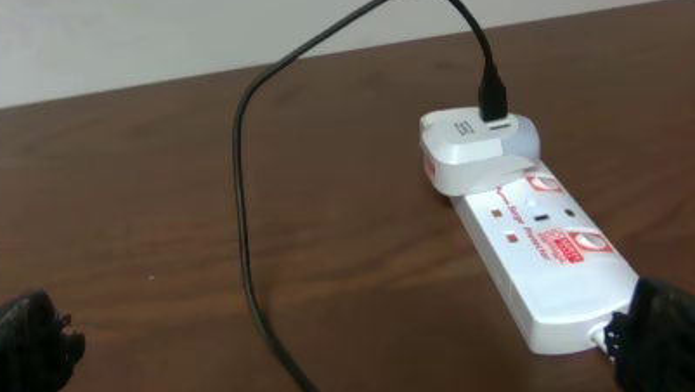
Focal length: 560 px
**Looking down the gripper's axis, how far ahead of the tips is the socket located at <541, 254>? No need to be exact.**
7 inches

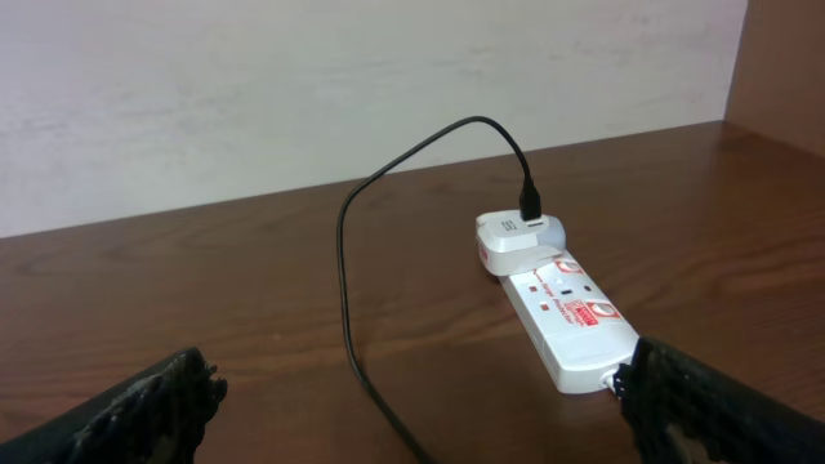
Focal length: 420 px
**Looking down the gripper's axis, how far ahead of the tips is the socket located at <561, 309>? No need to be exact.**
7 inches

